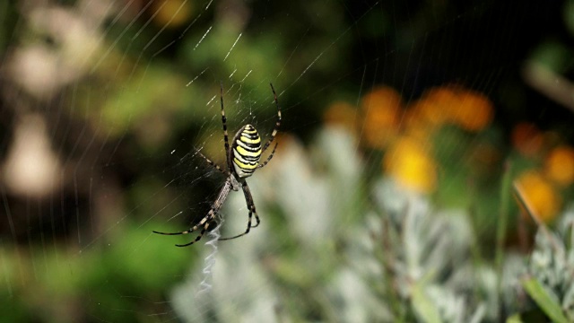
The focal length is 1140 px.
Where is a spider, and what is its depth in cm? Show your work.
Pixel: (236, 171)
Opposite edges: (189, 245), (272, 85)
Apparent size = √((272 - 189)² + (245 - 85)²) = 180 px
Real size ≈ 4.4 cm
Distance from the camera = focal length · real size / apparent size = 1140 · 4.4 / 180 = 27.9 cm
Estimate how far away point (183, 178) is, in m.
0.276
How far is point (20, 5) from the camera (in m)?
0.419
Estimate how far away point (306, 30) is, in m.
0.424
